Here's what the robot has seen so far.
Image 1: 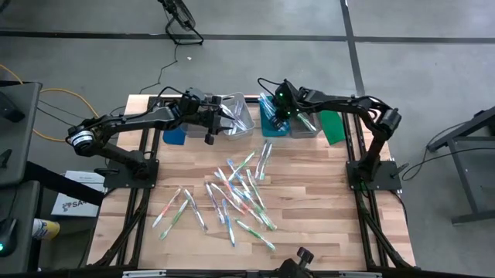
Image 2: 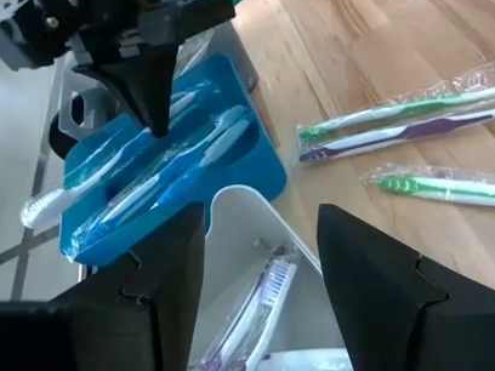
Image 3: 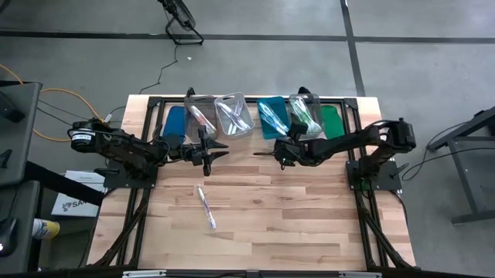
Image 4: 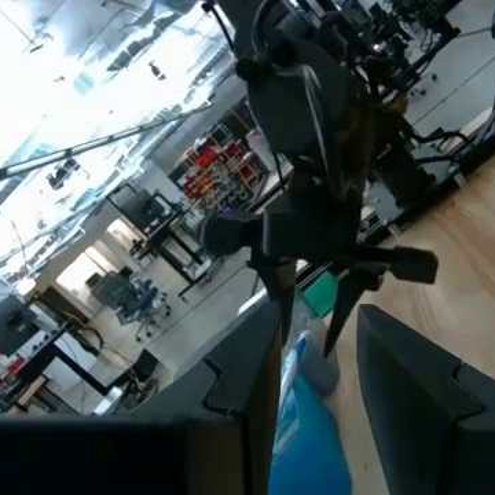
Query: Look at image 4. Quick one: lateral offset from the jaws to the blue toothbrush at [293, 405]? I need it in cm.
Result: Left: 0.5 cm.
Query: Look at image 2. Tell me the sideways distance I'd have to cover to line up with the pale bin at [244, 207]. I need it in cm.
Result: Left: 0.4 cm.
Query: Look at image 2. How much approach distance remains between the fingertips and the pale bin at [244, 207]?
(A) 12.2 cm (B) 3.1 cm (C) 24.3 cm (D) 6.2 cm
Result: A
